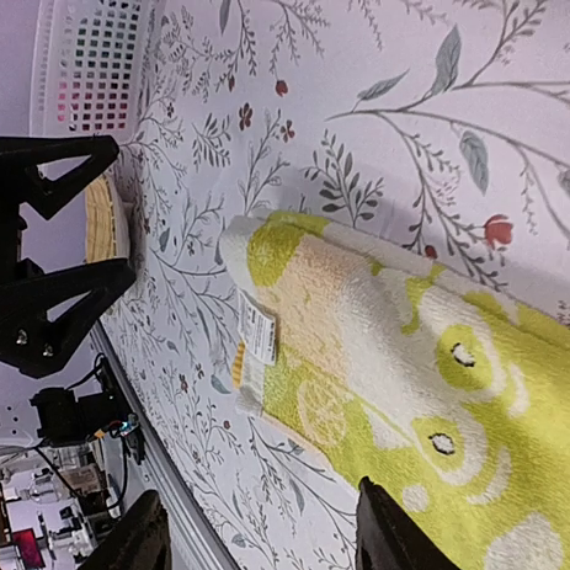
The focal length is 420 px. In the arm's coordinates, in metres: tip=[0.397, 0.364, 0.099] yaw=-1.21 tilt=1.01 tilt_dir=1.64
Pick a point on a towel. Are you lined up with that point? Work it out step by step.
Towel: at (496, 421)
Spot straight below the gripper: (427, 423)
Error right in the image ≈ 0.020 m
Error up in the image ≈ 0.003 m
Image right, in the arm's axes = (cos(yaw), sin(yaw)) = (cos(-1.21), sin(-1.21)) = (0.353, -0.936)
Image up, in the arm's axes = (-sin(yaw), cos(yaw)) = (0.936, 0.353)
Move = error right × image right + error up × image up = 0.020 × (0.353, -0.936) + 0.003 × (0.936, 0.353) = (0.010, -0.018) m
New position = tip + move = (0.397, 0.364) + (0.010, -0.018) = (0.407, 0.346) m
Distance to move = √(0.010² + (-0.018)²) = 0.021 m
Lined up (within 0.02 m)? 0.021 ≥ 0.02, so no
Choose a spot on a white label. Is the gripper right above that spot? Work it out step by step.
White label: at (256, 325)
Spot straight below the gripper: (427, 423)
Error right in the image ≈ -0.107 m
Error up in the image ≈ 0.011 m
Image right, in the arm's axes = (cos(yaw), sin(yaw)) = (cos(-1.21), sin(-1.21)) = (0.353, -0.936)
Image up, in the arm's axes = (-sin(yaw), cos(yaw)) = (0.936, 0.353)
Move = error right × image right + error up × image up = -0.107 × (0.353, -0.936) + 0.011 × (0.936, 0.353) = (-0.027, 0.104) m
New position = tip + move = (0.397, 0.364) + (-0.027, 0.104) = (0.370, 0.468) m
Distance to move = √((-0.027)² + 0.104²) = 0.107 m
Lined up (within 0.02 m)? 0.107 ≥ 0.02, so no
